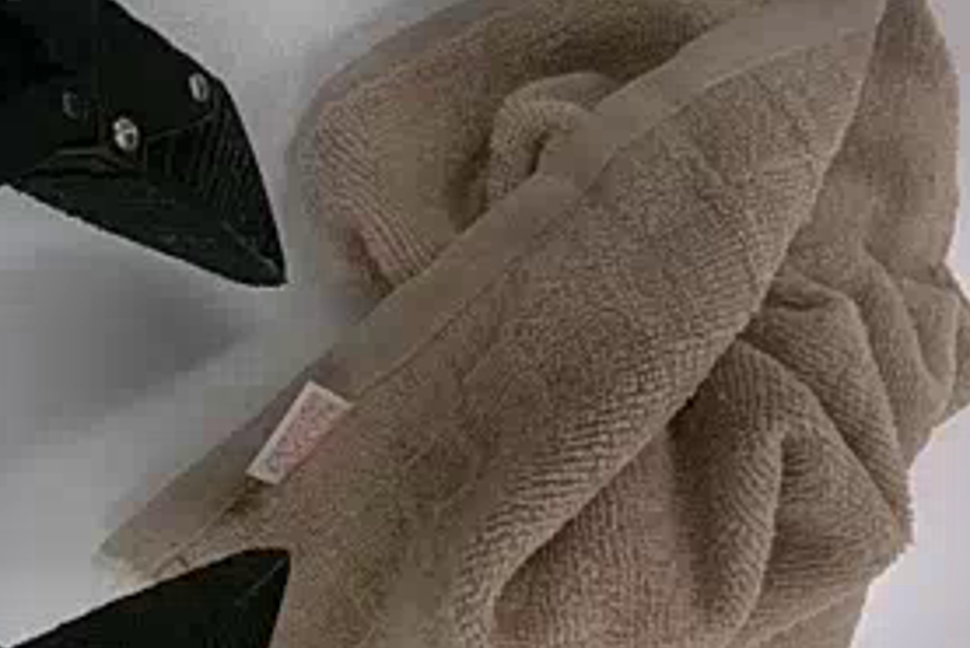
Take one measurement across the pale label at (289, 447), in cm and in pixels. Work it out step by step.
True span ~ 3.0 cm
Opposite edges: (266, 481), (331, 389)
Span in the image = sqrt((331 - 266)**2 + (481 - 389)**2) = 113 px
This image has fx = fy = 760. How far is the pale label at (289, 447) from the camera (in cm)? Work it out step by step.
Depth = focal length * true span / span in the image = 760 * 3.0 / 113 = 20.2 cm
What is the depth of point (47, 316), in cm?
17.2
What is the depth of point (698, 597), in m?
0.164
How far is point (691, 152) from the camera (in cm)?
18.2
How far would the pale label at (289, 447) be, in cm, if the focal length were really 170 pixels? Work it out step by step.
Depth = focal length * true span / span in the image = 170 * 3.0 / 113 = 4.5 cm
